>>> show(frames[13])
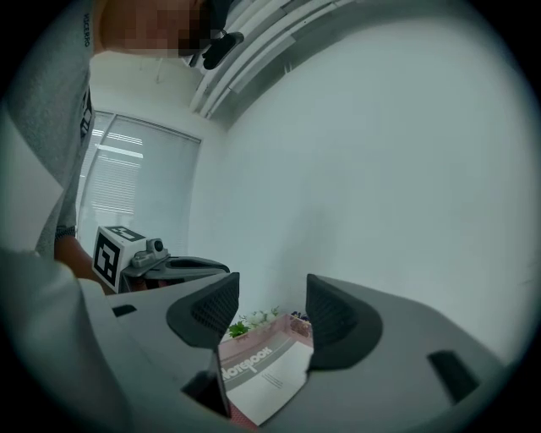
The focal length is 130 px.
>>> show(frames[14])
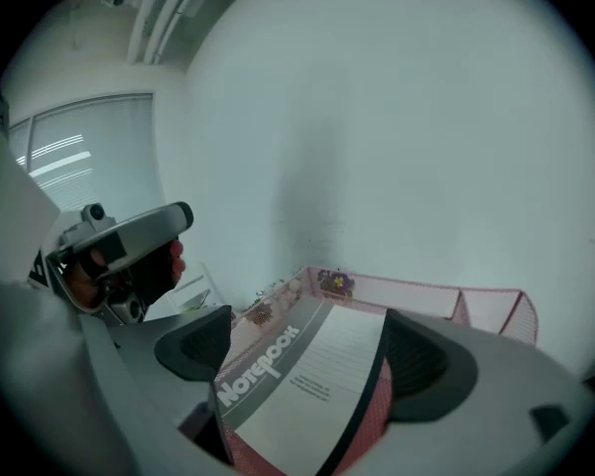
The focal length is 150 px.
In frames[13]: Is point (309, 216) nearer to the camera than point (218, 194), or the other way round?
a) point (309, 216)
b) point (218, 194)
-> a) point (309, 216)
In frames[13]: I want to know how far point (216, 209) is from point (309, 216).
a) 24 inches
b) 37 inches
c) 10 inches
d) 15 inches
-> b) 37 inches
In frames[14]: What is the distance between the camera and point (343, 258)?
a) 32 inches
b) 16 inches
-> b) 16 inches
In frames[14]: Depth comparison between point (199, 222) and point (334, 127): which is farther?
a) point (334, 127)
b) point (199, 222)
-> b) point (199, 222)
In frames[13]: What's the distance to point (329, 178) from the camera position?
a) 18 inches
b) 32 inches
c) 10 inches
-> a) 18 inches
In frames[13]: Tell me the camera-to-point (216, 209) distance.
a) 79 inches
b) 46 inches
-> b) 46 inches
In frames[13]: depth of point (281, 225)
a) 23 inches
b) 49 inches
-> a) 23 inches
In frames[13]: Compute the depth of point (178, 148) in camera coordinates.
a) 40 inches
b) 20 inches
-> a) 40 inches
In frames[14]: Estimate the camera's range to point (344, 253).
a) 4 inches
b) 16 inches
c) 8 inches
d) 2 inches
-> b) 16 inches
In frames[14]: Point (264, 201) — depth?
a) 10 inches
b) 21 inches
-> b) 21 inches
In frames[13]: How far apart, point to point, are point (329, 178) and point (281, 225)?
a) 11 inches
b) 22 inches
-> a) 11 inches
